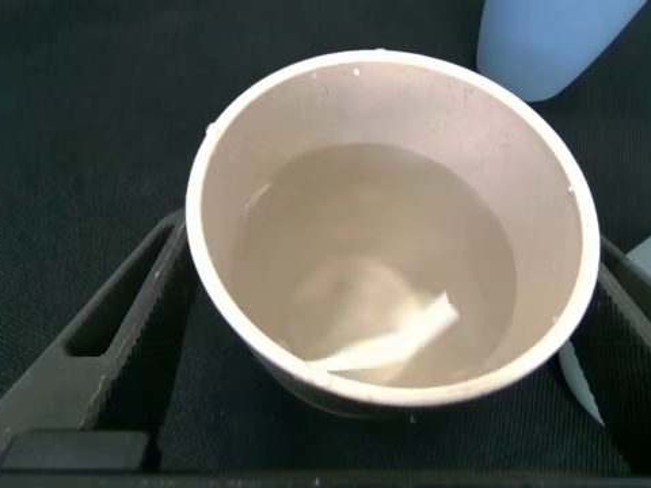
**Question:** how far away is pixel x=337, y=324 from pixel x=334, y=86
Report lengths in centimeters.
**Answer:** approx. 7.4 centimeters

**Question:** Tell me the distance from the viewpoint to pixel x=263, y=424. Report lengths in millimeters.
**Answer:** approx. 154 millimeters

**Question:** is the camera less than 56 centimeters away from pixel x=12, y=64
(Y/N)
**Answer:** Y

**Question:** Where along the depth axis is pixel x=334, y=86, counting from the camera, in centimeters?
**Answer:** approx. 10.6 centimeters

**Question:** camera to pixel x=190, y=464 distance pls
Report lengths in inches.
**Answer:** approx. 5.8 inches

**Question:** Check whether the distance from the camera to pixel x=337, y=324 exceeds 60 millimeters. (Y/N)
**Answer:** Y

